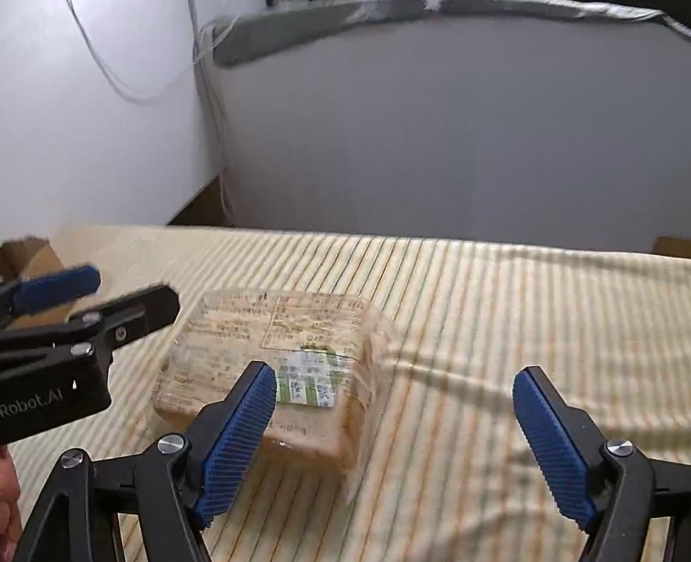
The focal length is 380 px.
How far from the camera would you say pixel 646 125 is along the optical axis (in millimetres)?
448

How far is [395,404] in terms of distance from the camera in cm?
17.6

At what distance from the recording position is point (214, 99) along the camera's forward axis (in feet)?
2.217

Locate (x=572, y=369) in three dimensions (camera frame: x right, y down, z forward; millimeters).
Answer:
(117, 47, 166)

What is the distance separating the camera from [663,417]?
5.02 inches

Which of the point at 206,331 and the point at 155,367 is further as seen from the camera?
the point at 155,367

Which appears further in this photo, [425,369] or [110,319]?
[425,369]

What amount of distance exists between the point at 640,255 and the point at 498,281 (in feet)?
0.387

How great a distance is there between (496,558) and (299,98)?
0.702m

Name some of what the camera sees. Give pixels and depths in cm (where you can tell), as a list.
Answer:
- striped bed [603,324]: 18.0 cm
- snack pack [279,364]

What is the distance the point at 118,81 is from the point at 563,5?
709 mm

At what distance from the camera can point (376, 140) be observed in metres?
0.647

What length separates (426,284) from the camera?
0.233 meters

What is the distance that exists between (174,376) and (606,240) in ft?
2.539

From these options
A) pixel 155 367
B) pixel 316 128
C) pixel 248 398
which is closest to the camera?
pixel 248 398

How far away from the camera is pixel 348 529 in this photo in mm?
133

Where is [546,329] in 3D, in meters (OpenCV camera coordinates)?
(0.112, 0.028, 0.188)

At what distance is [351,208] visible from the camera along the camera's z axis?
0.767 metres
